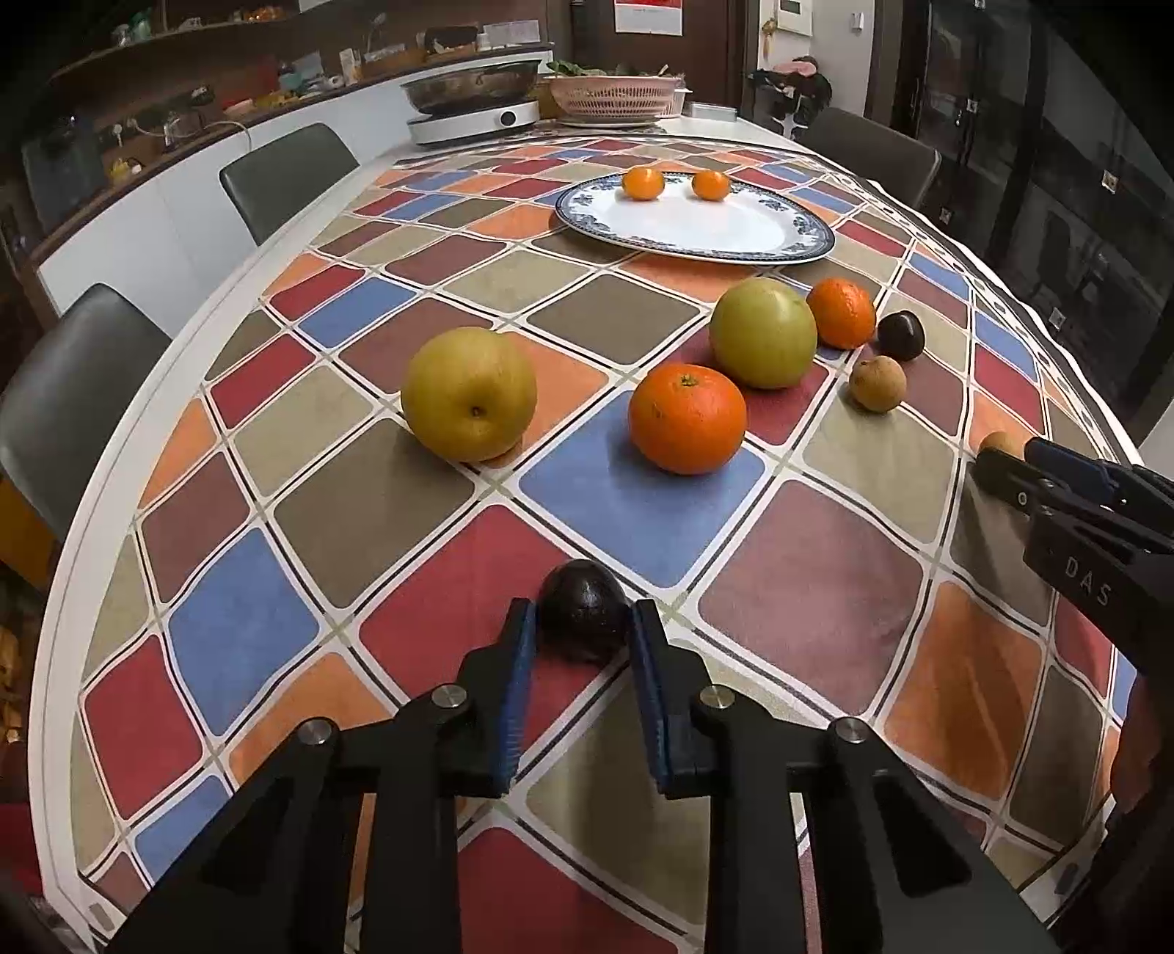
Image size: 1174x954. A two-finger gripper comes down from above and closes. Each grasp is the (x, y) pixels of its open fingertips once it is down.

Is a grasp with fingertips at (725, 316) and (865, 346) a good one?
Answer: No

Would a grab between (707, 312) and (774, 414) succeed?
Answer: Yes

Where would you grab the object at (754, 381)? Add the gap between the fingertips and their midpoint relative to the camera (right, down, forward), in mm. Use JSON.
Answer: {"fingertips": [[707, 319], [819, 396]], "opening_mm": 66, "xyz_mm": [78, -64, 180]}

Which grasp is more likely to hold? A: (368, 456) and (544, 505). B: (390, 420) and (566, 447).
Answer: B

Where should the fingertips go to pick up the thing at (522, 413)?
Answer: [[400, 432], [553, 393]]

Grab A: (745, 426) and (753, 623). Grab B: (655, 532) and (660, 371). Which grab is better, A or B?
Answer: B

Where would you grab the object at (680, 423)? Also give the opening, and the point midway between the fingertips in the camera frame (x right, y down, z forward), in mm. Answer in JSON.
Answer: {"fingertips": [[604, 421], [762, 456]], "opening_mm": 59, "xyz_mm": [36, -22, 158]}

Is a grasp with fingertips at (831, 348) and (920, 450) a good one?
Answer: No

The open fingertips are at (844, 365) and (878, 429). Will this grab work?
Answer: Yes

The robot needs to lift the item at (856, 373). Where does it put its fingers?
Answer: [[832, 376], [911, 416]]

